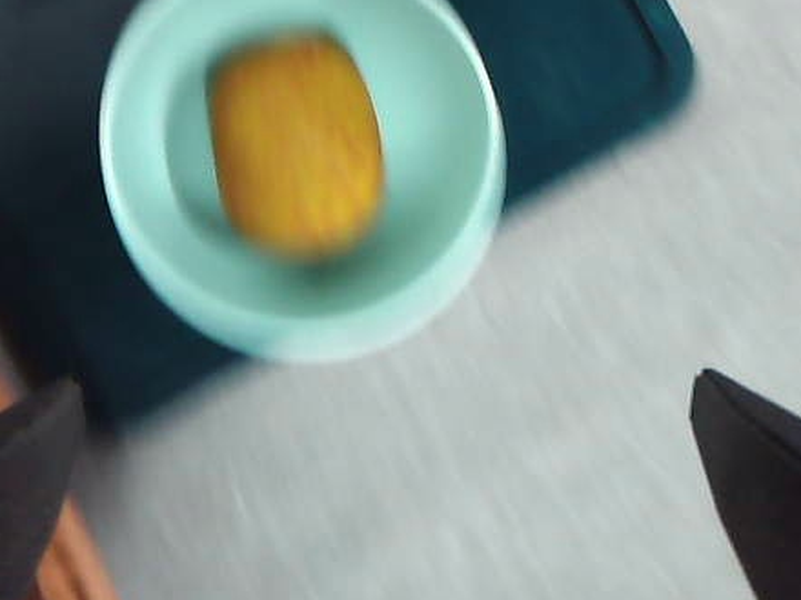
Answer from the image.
[request] I'm about to grab the yellowish fruit. How wide is it? (in centimeters)
[reply] 5.5cm
[request] Work out how long the yellowish fruit is. (in centimeters)
[reply] 7.8cm
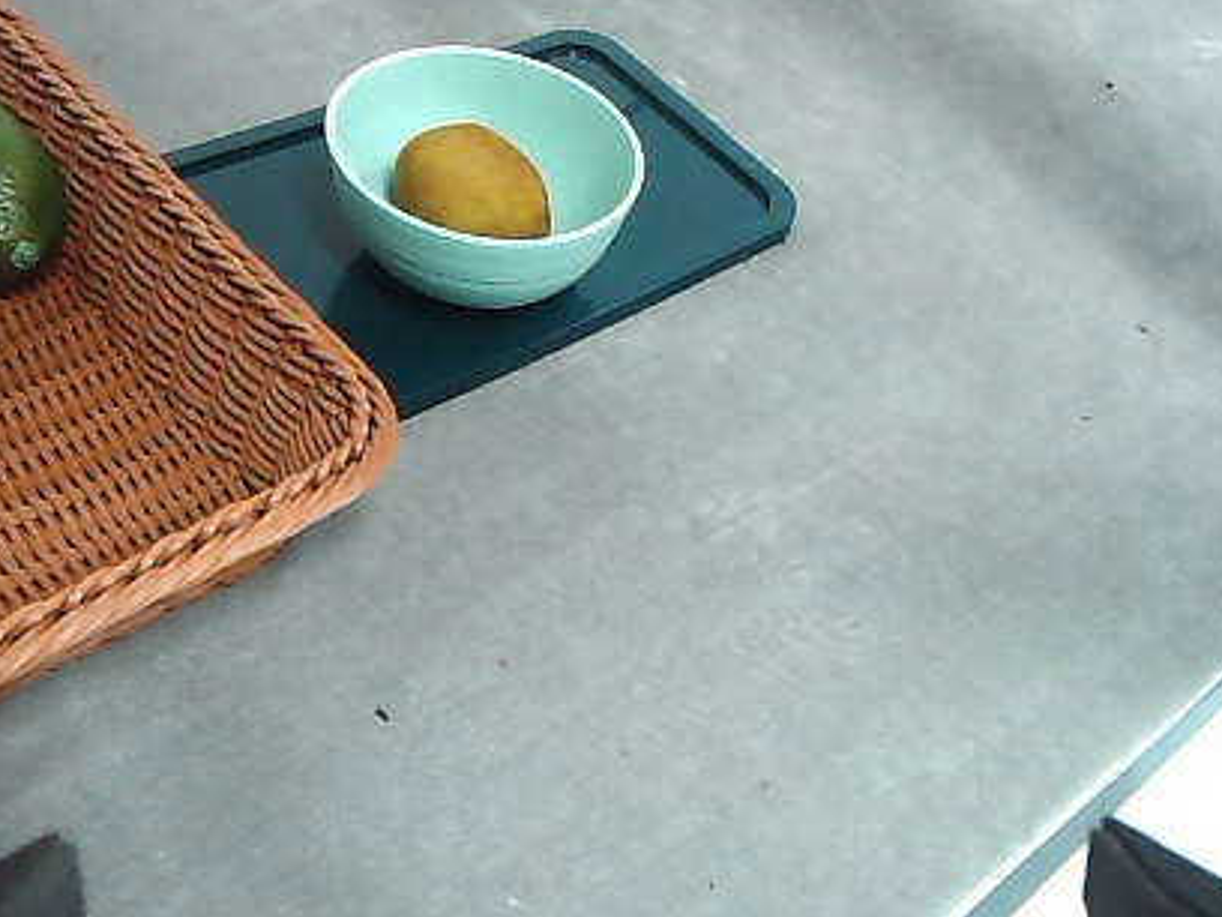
[request] I'm about to grab the bowl. How wide is it? (in centimeters)
[reply] 11.9cm
